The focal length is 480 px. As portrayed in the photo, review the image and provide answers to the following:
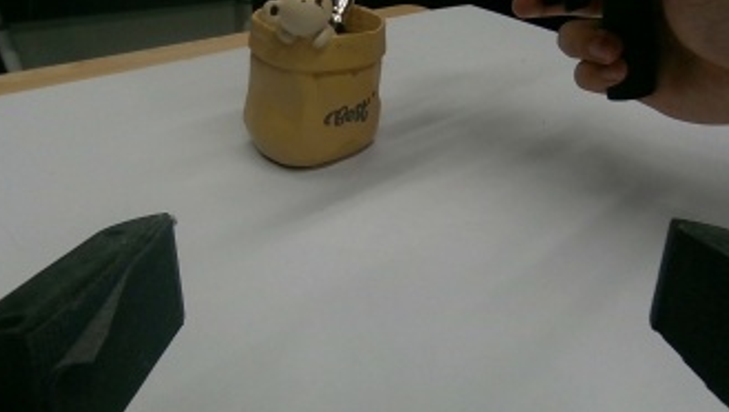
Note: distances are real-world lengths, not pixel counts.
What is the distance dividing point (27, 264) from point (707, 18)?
0.324 metres

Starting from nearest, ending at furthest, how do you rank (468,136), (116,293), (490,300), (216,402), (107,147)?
1. (116,293)
2. (216,402)
3. (490,300)
4. (107,147)
5. (468,136)

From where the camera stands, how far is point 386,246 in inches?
9.25

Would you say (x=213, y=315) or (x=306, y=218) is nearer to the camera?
(x=213, y=315)

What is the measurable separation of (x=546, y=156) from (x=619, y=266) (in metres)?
0.106

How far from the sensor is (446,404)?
16.8 cm

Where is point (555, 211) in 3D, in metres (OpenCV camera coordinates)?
(0.107, 0.003, 0.269)

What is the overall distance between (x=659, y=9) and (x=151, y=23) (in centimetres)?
167.4

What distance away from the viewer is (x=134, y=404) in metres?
0.161

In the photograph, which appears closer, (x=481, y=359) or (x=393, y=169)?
(x=481, y=359)

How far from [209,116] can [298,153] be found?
98mm

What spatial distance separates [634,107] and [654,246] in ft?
0.641

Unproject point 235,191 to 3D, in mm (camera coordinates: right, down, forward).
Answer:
(-70, -8, 265)

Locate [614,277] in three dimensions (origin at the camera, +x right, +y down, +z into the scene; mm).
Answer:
(120, 35, 228)

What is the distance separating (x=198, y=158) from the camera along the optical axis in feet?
0.953

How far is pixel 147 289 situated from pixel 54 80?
1.385 feet

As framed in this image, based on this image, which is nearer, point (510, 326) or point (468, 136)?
point (510, 326)

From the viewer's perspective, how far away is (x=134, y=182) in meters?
0.265

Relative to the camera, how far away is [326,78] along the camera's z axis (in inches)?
10.11

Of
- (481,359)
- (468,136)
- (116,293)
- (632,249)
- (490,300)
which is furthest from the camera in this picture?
(468,136)

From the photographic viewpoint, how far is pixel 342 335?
7.50 inches

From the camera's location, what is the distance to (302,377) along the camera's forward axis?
173 millimetres

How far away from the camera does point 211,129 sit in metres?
0.320
